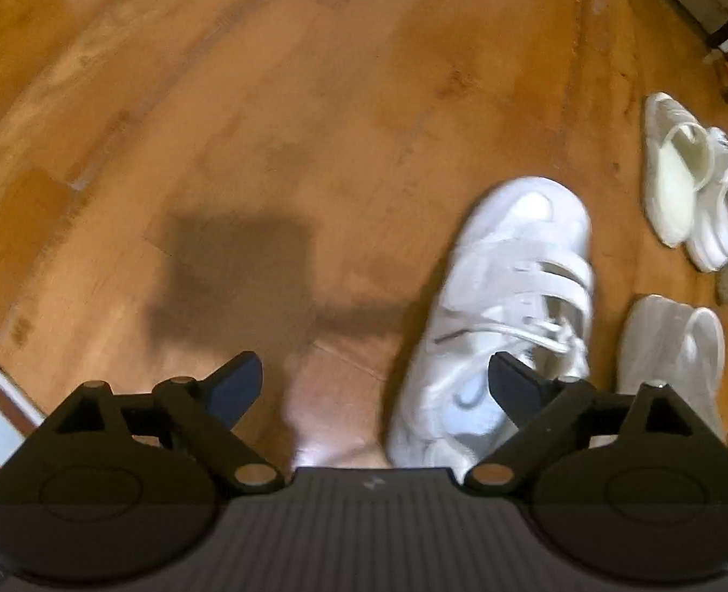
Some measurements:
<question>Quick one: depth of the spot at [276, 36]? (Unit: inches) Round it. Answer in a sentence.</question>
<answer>The range from the camera to the spot at [276, 36] is 12 in.</answer>
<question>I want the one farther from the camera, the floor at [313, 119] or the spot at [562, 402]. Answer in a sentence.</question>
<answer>Between the floor at [313, 119] and the spot at [562, 402], the one lying at greater depth is the floor at [313, 119].</answer>
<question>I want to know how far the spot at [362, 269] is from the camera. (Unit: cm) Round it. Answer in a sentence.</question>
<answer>From where the picture was taken, the spot at [362, 269] is about 28 cm away.</answer>
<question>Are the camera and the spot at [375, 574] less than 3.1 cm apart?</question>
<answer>No.</answer>
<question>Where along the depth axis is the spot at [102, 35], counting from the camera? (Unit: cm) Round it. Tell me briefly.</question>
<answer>The spot at [102, 35] sits 25 cm from the camera.</answer>
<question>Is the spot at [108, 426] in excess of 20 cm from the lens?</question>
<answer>No.</answer>
